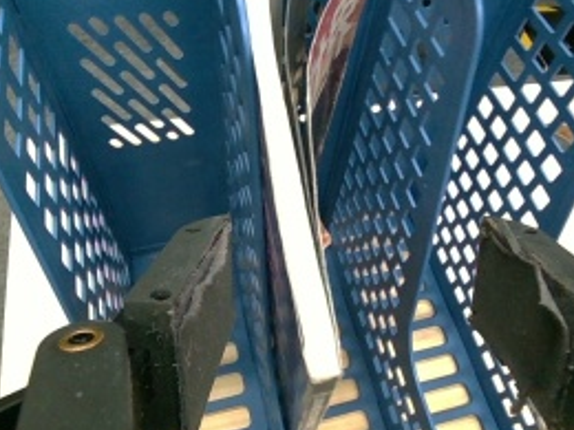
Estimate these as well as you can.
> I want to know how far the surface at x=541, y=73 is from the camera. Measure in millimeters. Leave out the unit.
250
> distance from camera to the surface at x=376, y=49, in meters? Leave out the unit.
0.254
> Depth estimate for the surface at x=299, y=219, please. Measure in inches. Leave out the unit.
4.7
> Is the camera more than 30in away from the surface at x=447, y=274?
No
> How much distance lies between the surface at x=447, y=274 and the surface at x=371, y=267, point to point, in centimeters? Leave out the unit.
10.1
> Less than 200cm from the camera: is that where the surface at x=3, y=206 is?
Yes
